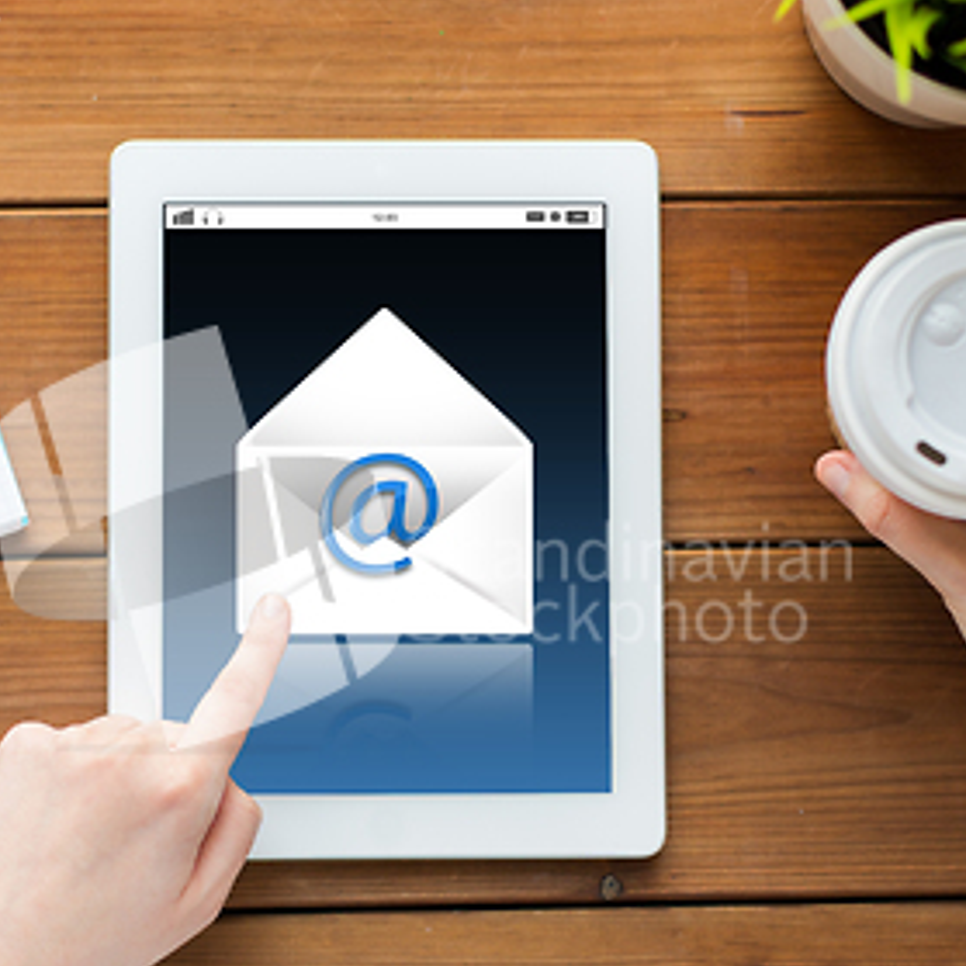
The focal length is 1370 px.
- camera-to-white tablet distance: 46 cm.
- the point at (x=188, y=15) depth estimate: 48 cm.
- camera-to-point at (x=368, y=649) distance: 46 cm.
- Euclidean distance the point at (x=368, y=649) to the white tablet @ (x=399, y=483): 6 cm.
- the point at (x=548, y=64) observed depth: 48 cm.
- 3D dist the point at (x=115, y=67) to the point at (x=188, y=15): 3 cm.
